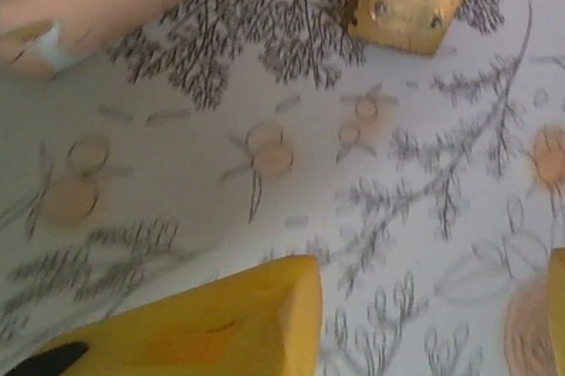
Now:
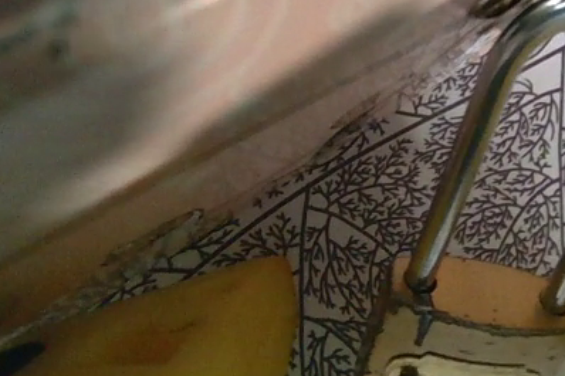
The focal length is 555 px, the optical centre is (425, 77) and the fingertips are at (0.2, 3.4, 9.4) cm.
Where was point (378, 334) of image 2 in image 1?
out of view
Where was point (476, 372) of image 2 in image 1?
[415, 4]
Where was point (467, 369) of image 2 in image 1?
[411, 1]
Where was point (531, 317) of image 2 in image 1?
out of view
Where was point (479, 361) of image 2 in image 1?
out of view
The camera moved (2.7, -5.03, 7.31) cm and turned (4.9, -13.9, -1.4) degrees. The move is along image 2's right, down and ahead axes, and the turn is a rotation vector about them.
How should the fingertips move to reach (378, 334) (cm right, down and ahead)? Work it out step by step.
Same point in image 1: out of view, so can't triangulate
Estimated depth ≈ 8.0 cm
Right of the camera = (x - centre x) · depth / focal length = (378 - 425) · 8.0 / 555 = -0.7 cm
Down from the camera = (y - centre y) · depth / focal length = (334 - 77) · 8.0 / 555 = 3.7 cm
Offset = (right, down, depth) - fingertips = (-0.7, 3.7, 8.0) - (0.2, 3.4, 9.4) = (-0.9, 0.3, -1.4) cm
Between the fingers? yes
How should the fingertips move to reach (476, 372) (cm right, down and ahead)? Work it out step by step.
Same point in image 1: (415, 4)
Lens distortion: small
Without the rotation = (415, 4) rotated by (-4.9, 13.9, 1.4) degrees = (553, 52)
Shift in y = 52 - 372 = -320 px
Pixels from centre = 52 - 77 = -25 px
Depth = (focal length · move down - pixels from centre · move ahead) / shift = (555 · (-5.03) - (-25) · 7.31) / (-320) = (-2791.65 - (-182.75)) / (-320) = -2608.9 / (-320) = 8.2 cm
Right of the camera = (x - centre x) · depth / focal length = (476 - 425) · 8.2 / 555 = 0.8 cm
Down from the camera = (y - centre y) · depth / focal length = (372 - 77) · 8.2 / 555 = 4.4 cm
Offset = (right, down, depth) - fingertips = (0.8, 4.4, 8.2) - (0.2, 3.4, 9.4) = (0.6, 1.0, -1.2) cm
Between the fingers? yes
